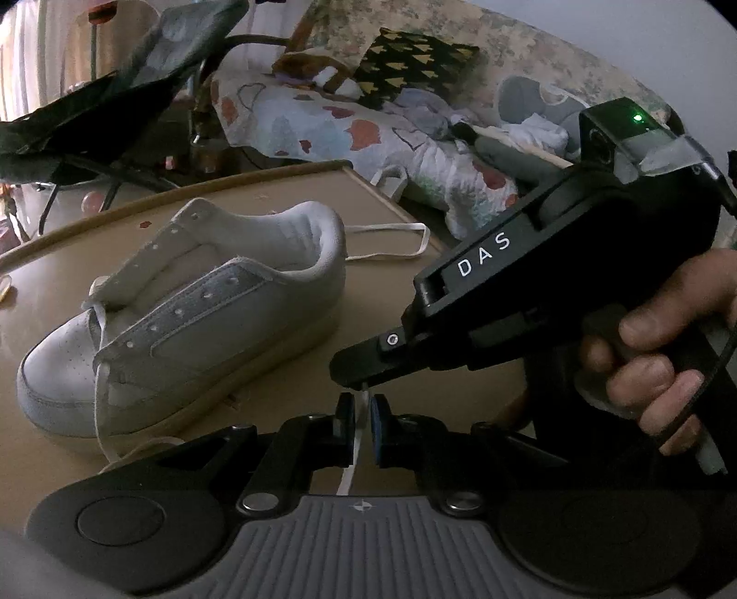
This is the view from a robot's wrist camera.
Input: Of the two, pixel (x=353, y=377) and pixel (x=287, y=91), which is closest to the camera?
Output: Pixel (x=353, y=377)
Input: what is distance between pixel (x=145, y=255) and pixel (x=327, y=527)
Output: 5.9 inches
Input: Is it more than 1 inch from the camera to pixel (x=327, y=527)?
Output: Yes
Input: From the camera, how far is pixel (x=250, y=225)?
Output: 7.0 inches
Input: What's the z-distance of pixel (x=440, y=52) from the camera?
Output: 35.7 inches
